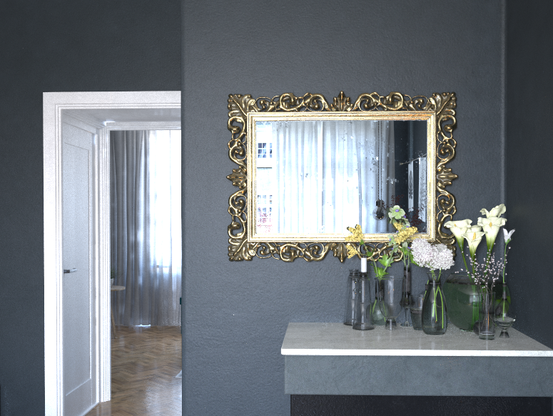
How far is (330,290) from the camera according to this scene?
2.92 metres

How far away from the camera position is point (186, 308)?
9.73 ft

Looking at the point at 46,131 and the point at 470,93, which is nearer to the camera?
the point at 470,93

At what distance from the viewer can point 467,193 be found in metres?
2.89

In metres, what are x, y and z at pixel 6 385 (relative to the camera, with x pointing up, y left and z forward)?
(-1.17, 1.78, 4.18)

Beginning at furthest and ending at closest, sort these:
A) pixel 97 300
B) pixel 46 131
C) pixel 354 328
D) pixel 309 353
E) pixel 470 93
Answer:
pixel 97 300, pixel 46 131, pixel 470 93, pixel 354 328, pixel 309 353

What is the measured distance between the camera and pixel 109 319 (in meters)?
5.10

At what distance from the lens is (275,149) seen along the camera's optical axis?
2.93 m

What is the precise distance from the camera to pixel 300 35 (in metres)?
2.96

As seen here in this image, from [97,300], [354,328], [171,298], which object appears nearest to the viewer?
[354,328]

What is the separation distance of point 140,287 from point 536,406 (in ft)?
23.4

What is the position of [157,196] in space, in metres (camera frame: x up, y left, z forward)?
(0.16, 1.65, 8.82)

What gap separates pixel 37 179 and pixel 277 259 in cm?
206

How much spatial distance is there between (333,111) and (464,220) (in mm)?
764

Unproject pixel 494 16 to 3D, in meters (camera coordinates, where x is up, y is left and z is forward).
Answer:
(0.87, -1.00, 2.90)

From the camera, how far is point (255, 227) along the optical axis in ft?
9.60

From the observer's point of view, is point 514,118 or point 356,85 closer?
point 514,118

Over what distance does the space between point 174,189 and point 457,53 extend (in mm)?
6265

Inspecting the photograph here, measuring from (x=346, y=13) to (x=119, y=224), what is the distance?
6442 millimetres

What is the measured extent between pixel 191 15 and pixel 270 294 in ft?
4.43

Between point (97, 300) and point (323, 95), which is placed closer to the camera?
point (323, 95)

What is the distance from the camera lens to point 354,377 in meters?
2.31

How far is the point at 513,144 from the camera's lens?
2.77 m
